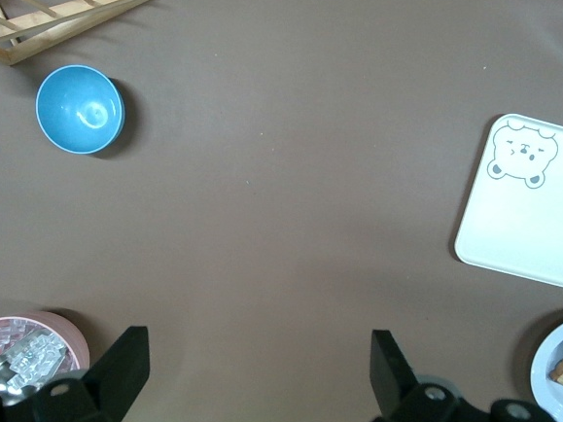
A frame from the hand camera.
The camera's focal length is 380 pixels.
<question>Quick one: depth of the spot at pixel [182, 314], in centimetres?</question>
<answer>Approx. 68.4 centimetres</answer>
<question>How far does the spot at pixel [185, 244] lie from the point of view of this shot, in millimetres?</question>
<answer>Approx. 667 millimetres</answer>
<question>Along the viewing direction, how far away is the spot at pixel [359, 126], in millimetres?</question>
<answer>Approx. 637 millimetres</answer>
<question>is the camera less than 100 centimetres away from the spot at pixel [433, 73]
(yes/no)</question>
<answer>Yes</answer>
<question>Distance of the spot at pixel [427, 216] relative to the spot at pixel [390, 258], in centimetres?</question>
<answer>Approx. 9.8 centimetres</answer>
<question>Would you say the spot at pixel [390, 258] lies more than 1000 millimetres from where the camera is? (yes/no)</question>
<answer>No</answer>
